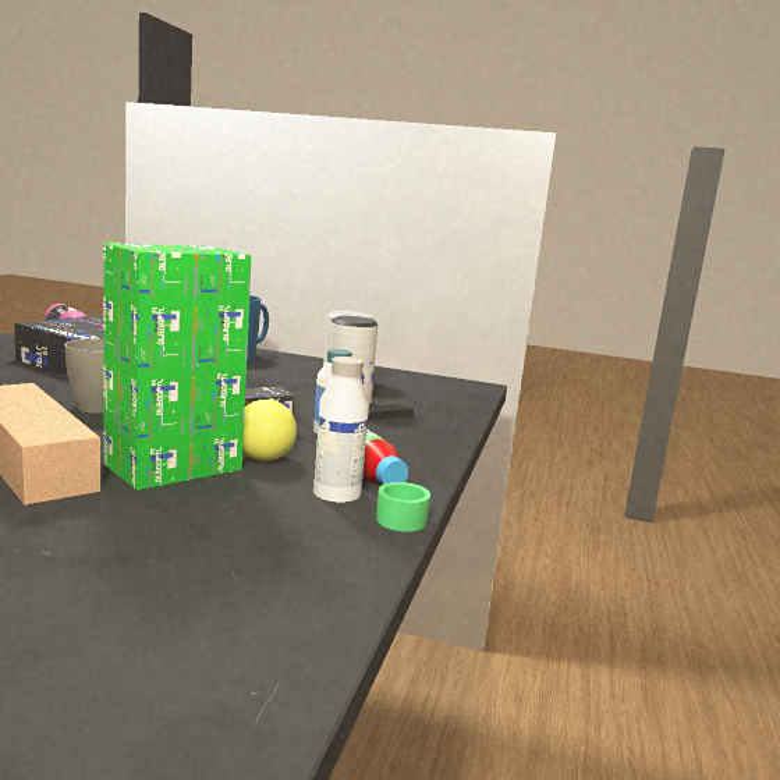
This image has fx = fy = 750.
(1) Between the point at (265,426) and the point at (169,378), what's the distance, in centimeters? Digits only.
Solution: 12.1
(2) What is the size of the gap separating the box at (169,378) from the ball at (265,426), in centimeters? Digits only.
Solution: 0.5
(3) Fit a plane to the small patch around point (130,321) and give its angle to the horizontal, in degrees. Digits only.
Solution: 90
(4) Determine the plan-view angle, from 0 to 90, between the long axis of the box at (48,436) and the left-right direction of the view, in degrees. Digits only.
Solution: 50
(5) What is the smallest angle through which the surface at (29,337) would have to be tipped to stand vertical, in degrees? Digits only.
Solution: 0
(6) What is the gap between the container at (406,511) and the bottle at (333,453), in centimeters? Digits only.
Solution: 3.6
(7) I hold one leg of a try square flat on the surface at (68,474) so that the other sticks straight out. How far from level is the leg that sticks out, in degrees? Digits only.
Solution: 0
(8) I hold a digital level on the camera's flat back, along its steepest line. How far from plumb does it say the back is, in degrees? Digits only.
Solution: 14
